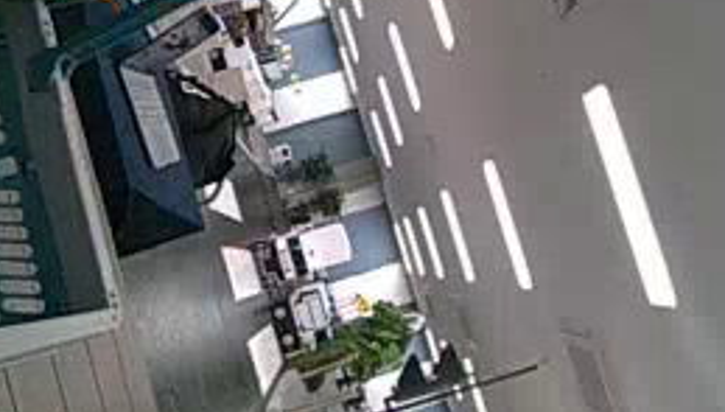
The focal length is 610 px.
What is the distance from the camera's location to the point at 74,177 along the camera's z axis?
0.317 meters

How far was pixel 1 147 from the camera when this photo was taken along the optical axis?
0.319 metres

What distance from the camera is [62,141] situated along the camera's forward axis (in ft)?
1.032

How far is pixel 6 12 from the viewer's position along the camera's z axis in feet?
1.033

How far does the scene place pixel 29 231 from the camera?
31.9 cm

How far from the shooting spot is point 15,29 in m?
0.316

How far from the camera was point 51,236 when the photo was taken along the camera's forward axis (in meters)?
0.317

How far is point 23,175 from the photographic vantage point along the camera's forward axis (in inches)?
12.55
